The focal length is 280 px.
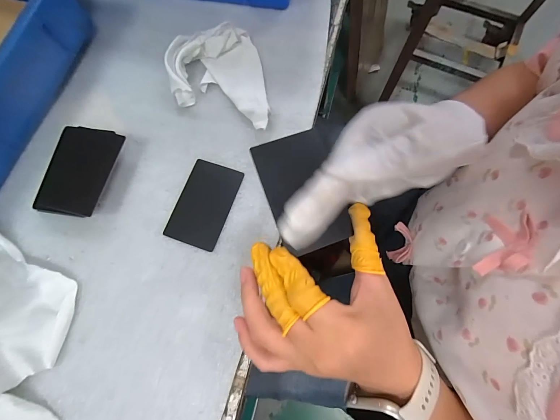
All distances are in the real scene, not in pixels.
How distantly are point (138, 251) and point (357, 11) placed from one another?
3.024 ft

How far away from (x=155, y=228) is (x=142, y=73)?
0.18 m

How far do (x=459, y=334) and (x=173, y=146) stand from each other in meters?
0.30

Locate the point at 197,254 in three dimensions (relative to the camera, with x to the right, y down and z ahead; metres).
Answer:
(-0.078, 0.042, 0.266)

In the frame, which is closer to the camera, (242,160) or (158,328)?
(158,328)

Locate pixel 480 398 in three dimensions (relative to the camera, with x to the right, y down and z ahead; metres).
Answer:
(0.135, 0.127, 0.190)

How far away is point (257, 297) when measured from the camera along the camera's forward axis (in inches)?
7.60

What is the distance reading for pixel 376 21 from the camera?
120.6 centimetres

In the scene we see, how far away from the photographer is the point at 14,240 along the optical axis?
27.2 cm

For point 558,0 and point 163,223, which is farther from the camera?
point 558,0

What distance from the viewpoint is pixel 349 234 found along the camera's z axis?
0.673 feet

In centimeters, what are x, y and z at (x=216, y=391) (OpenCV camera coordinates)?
(-5.3, 15.1, 23.4)

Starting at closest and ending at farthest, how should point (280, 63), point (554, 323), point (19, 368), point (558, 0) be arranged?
point (554, 323), point (19, 368), point (280, 63), point (558, 0)

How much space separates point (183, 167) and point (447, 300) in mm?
278

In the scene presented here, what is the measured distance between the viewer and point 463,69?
105.6cm

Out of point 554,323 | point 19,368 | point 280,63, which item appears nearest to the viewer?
point 554,323

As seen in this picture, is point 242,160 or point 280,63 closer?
point 242,160

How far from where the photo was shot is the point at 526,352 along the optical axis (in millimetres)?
158

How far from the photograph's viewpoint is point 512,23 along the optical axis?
1103 millimetres

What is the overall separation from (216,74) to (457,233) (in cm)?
28.7

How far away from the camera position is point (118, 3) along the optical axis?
0.35 metres

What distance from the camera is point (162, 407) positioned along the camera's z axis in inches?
9.08

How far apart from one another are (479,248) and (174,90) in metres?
0.31
